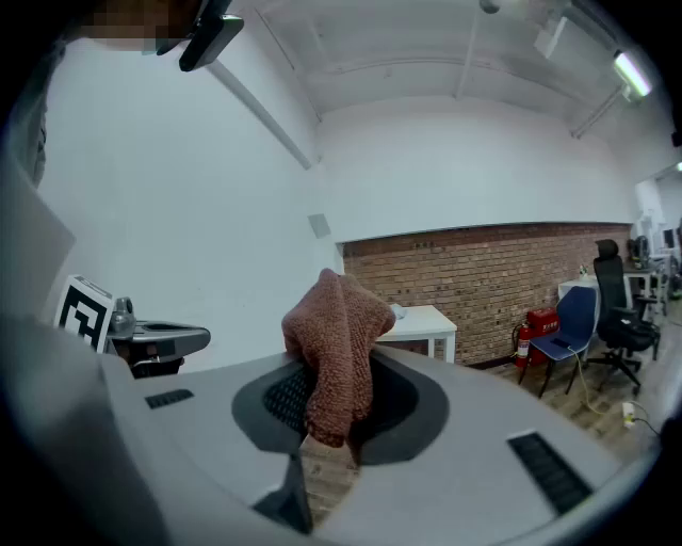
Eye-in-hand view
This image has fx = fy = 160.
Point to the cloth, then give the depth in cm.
column 339, row 347, 8.1 cm
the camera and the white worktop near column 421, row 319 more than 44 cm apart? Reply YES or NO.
YES
